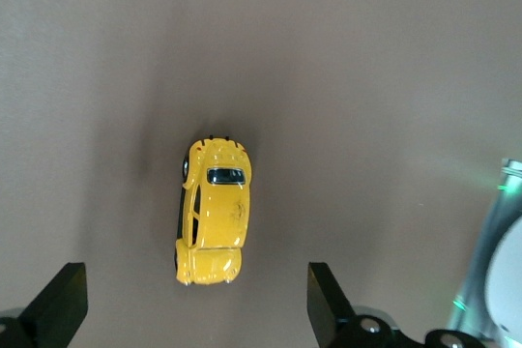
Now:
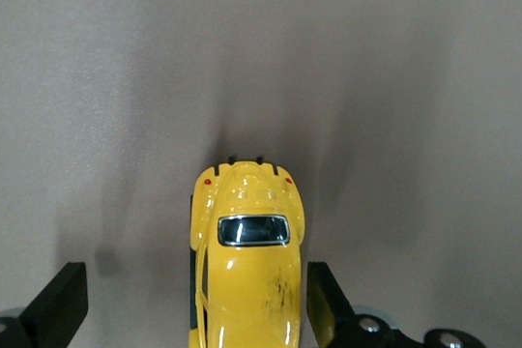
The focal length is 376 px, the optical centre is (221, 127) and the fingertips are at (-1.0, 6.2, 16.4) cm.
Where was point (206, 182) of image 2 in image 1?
[197, 149]
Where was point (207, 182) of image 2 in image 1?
[198, 149]
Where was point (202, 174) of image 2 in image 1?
[194, 143]
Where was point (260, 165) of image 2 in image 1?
[227, 141]
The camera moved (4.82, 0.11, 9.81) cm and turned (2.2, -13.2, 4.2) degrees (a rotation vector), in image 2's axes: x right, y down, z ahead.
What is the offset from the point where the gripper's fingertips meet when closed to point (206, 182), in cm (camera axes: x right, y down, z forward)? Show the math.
Same point in image 1: (197, 149)
Lens distortion: small
Without the rotation = (197, 149) rotated by (-2.2, 13.2, -4.2) degrees = (286, 162)
Shift in x = 286 − 206 = 80 px
Pixels from centre = 286 − 221 = 65 px
Depth = (focal length × move right − pixels from centre × move ahead) ÷ shift = (376 × 4.82 − 65 × 9.81) ÷ 80 = (1812.32 − 637.65) ÷ 80 = 1174.67 ÷ 80 = 14.7 cm
Right of the camera = (x − centre x) × depth ÷ focal length = (206 − 221) × 14.7 ÷ 376 = -0.6 cm
Down from the camera = (y − centre y) × depth ÷ focal length = (182 − 127) × 14.7 ÷ 376 = 2.2 cm
Offset = (right, down, depth) − fingertips = (-0.6, 2.2, 14.7) − (-1.0, 6.2, 16.4) = (0.4, -4.0, -1.7) cm
Between the fingers? no
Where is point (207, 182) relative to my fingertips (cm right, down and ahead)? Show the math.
Same point in image 1: (198, 149)
Lens distortion: small
Without the rotation = (198, 149) rotated by (-2.2, 13.2, -4.2) degrees = (288, 162)
Shift in x = 288 − 207 = 81 px
Pixels from centre = 288 − 221 = 67 px
Depth = (focal length × move right − pixels from centre × move ahead) ÷ shift = (376 × 4.82 − 67 × 9.81) ÷ 81 = (1812.32 − 657.27) ÷ 81 = 1155.05 ÷ 81 = 14.3 cm
Right of the camera = (x − centre x) × depth ÷ focal length = (207 − 221) × 14.3 ÷ 376 = -0.5 cm
Down from the camera = (y − centre y) × depth ÷ focal length = (182 − 127) × 14.3 ÷ 376 = 2.1 cm
Offset = (right, down, depth) − fingertips = (-0.5, 2.1, 14.3) − (-1.0, 6.2, 16.4) = (0.5, -4.1, -2.1) cm
Between the fingers? no
